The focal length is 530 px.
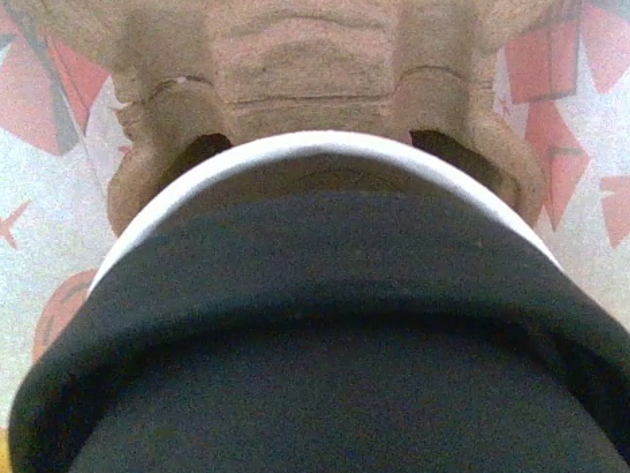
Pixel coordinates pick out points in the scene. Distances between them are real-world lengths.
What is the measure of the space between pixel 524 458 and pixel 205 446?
0.103 ft

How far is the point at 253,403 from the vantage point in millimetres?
55

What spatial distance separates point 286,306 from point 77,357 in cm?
2.4

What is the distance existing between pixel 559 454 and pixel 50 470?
6.4 centimetres

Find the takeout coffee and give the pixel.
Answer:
[322, 356]

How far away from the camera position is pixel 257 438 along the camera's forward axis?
0.170 feet

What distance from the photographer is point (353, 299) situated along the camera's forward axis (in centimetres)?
6.0

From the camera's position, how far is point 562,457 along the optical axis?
0.051 metres

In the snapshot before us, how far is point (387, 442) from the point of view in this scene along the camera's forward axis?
5.0cm

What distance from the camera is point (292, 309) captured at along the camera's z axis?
6.0 cm

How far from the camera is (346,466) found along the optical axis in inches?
1.91

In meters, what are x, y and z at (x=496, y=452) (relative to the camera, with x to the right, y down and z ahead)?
(0.018, 0.021, 0.051)

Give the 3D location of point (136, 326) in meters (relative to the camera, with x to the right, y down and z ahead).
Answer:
(-0.020, 0.010, 0.061)

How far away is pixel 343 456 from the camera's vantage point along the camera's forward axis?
49mm

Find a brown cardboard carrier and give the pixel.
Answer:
(310, 46)
